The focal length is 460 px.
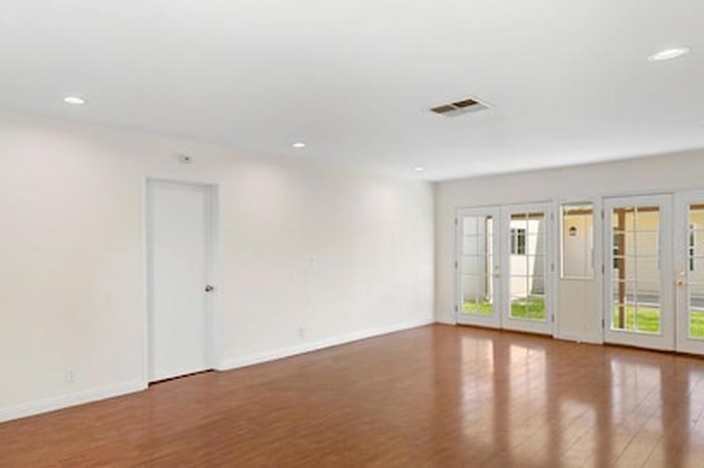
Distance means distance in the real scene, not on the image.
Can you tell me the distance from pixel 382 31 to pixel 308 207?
401 centimetres

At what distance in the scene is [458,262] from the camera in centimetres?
883

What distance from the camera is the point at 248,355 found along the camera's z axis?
558cm

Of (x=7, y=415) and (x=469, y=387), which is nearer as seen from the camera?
(x=7, y=415)

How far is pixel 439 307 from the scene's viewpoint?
9051mm

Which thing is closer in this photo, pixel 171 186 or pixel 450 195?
pixel 171 186

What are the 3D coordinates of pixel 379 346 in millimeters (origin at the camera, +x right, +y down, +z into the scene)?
(343, 1651, 6825)

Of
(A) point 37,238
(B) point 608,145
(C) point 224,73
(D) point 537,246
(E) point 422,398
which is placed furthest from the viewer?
(D) point 537,246

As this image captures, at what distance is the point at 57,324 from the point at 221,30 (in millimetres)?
3080

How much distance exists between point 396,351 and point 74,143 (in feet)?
15.6

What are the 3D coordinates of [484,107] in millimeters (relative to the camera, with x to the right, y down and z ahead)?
(1063, -1052, 4169)

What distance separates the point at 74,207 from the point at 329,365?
135 inches

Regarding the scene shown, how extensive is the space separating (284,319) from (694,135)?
502 cm

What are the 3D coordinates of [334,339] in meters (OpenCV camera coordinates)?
(-0.30, 1.58, 6.86)

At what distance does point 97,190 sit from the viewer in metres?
4.17

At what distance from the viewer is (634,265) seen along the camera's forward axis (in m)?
7.13

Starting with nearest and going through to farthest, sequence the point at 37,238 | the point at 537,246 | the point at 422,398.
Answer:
1. the point at 37,238
2. the point at 422,398
3. the point at 537,246

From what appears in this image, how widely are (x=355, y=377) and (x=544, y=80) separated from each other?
3426 millimetres

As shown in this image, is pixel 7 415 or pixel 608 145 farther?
pixel 608 145

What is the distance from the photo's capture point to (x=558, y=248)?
25.3ft

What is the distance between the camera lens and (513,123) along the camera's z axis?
4744mm

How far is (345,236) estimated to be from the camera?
7104mm

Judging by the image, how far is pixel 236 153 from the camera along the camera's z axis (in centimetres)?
552
